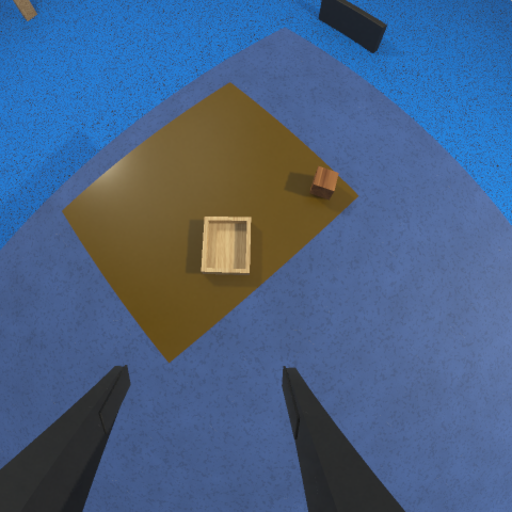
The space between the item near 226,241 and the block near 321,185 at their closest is 9 centimetres.
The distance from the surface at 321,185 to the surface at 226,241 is 15 centimetres.
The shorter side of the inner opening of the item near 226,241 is 5 centimetres.
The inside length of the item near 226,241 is 6 centimetres.
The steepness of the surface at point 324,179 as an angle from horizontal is 0 deg.
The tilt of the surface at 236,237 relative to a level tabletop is 0 deg.
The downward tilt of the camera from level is 77 deg.
